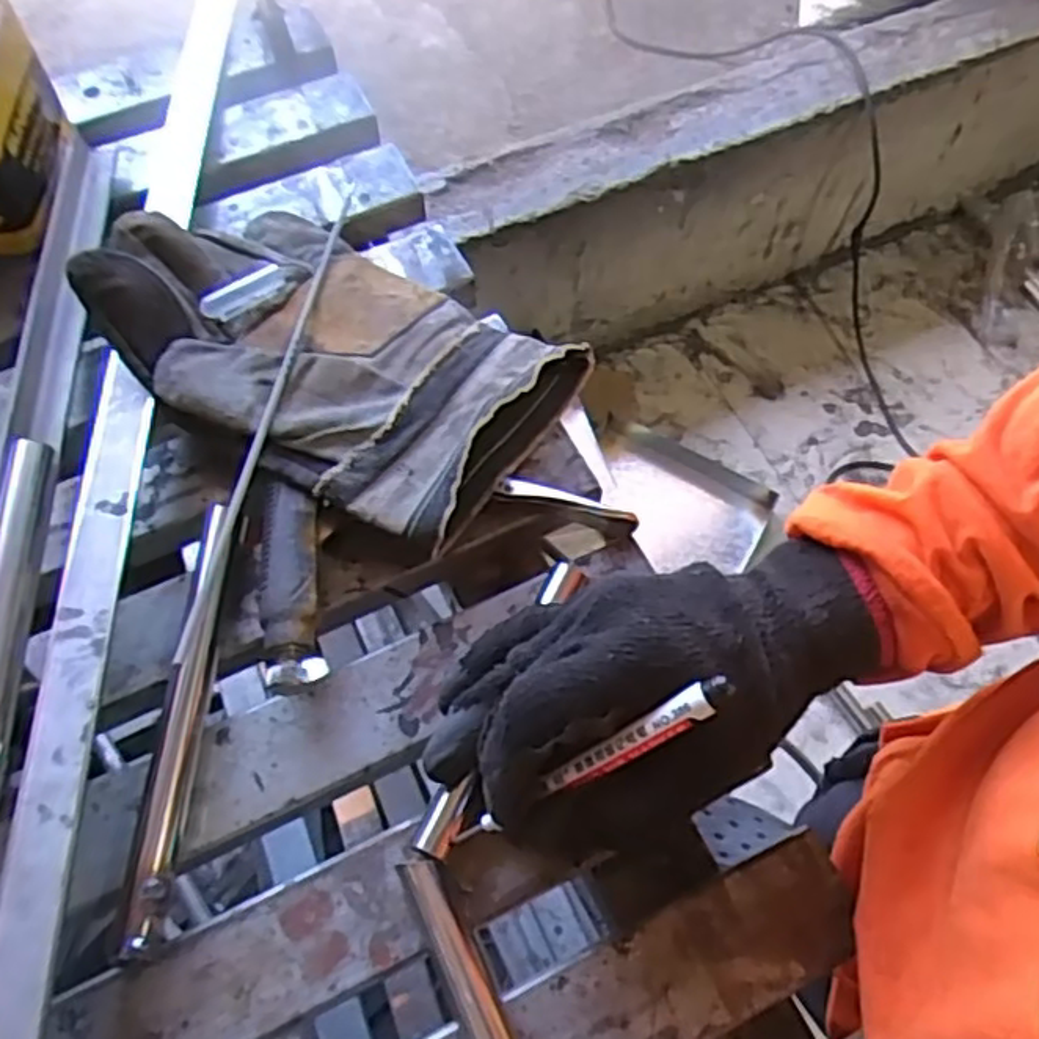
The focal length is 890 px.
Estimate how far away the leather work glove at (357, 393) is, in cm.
45.4
